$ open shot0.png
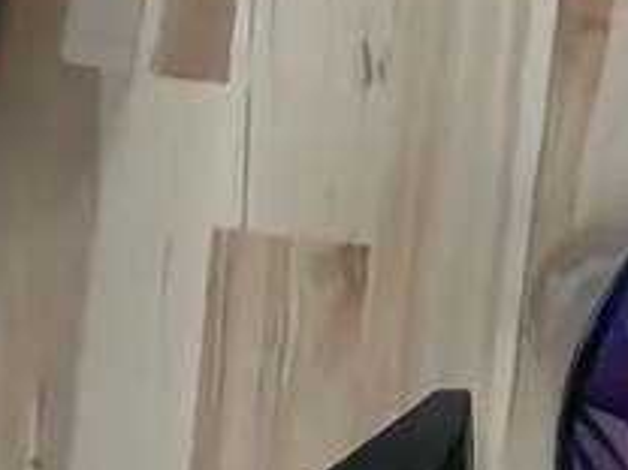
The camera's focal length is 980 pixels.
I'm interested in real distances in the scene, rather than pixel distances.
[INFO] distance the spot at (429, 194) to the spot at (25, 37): 5 inches
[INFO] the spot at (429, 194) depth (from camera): 11 inches
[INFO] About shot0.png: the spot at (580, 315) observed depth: 11 inches
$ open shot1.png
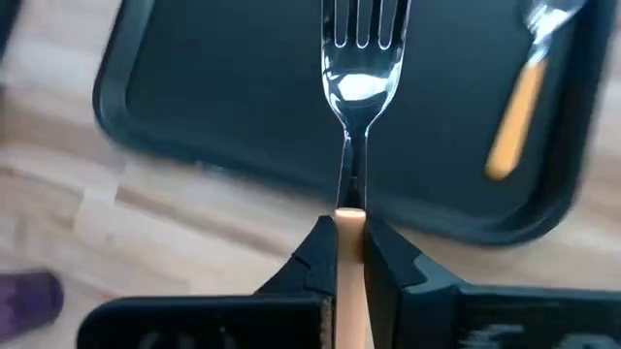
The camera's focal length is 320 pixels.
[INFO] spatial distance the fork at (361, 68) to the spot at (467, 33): 9 inches
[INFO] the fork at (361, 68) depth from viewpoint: 5 inches
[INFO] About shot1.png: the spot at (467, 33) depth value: 11 inches
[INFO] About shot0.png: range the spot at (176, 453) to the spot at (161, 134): 4 inches
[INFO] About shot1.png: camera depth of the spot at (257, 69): 13 inches
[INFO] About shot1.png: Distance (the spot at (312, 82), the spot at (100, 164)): 10 inches
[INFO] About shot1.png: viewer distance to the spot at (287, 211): 12 inches
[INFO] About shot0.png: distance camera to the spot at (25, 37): 12 inches
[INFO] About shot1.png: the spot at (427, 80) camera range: 11 inches
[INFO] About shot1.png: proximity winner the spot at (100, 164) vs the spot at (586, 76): the spot at (586, 76)
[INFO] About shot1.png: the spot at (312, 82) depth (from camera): 12 inches
